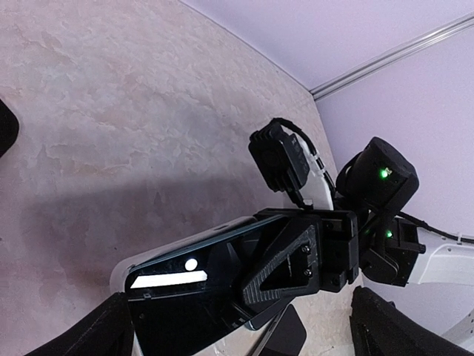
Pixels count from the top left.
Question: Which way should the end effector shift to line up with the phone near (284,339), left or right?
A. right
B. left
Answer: A

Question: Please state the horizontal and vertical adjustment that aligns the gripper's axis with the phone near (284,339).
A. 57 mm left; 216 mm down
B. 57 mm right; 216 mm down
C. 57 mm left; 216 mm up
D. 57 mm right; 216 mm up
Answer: B

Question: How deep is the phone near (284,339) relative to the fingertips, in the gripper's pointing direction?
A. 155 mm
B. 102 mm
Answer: B

